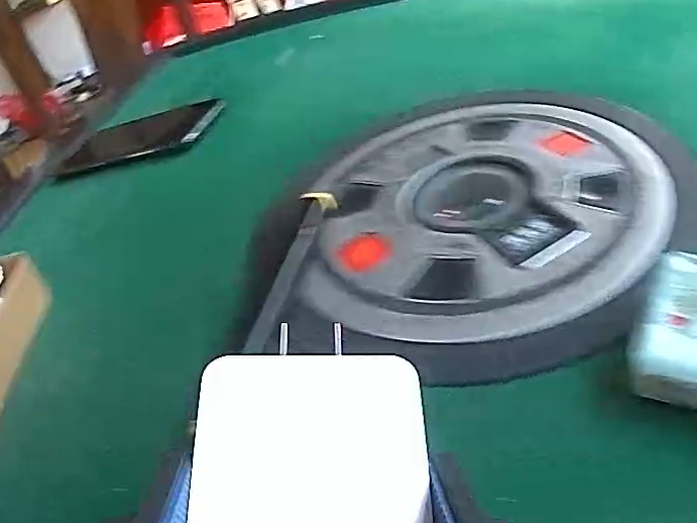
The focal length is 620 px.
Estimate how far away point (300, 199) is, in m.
0.34
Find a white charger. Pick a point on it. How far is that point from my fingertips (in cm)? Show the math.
Where the fingertips would meet: pixel (311, 490), depth ≈ 12.9 cm
White charger: pixel (311, 468), depth ≈ 10.8 cm
Ahead = object depth − fingertip depth = 10.8 − 12.9 = -2.1 cm
Right of the fingertips ≈ 0.0 cm
Down from the fingertips ≈ -1.0 cm
Total distance = √(ahead² + right² + down²) = √((-2.1)² + 0.0² + (-1.0)²) = 2.3 cm
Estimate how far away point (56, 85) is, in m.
2.63
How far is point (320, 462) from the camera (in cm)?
10.8
